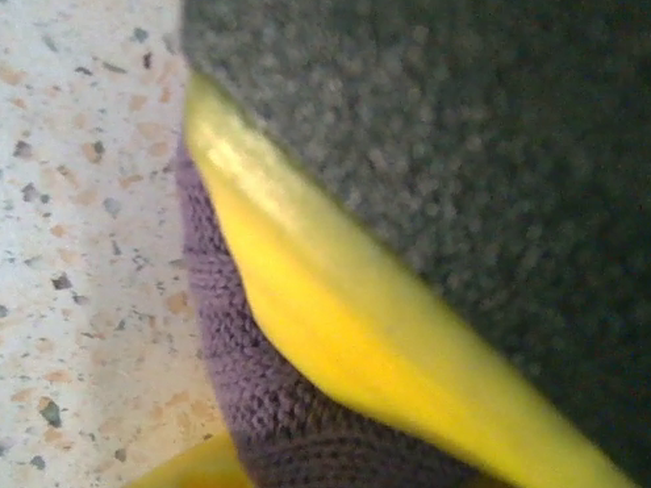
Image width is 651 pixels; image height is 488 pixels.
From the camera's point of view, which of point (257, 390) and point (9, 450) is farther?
point (9, 450)

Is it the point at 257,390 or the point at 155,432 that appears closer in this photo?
the point at 257,390

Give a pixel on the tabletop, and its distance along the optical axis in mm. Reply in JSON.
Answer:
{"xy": [54, 201], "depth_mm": 78}

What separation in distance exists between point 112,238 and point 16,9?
0.033 meters

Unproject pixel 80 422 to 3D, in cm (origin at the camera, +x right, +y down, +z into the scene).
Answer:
(-4.1, 3.0, 8.7)

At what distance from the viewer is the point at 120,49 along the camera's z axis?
0.247 ft

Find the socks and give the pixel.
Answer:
(304, 453)

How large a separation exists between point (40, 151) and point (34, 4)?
0.064 feet

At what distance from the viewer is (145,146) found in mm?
79

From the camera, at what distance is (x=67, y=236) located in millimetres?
79

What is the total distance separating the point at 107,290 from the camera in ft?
0.272

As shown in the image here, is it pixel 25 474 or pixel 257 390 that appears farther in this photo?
pixel 25 474

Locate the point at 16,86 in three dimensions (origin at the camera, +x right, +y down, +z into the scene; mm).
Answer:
(-43, -22, 73)

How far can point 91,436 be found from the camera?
0.088 meters

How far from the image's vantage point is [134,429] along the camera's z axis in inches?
3.55

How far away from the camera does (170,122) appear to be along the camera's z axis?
0.260ft

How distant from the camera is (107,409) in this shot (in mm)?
88
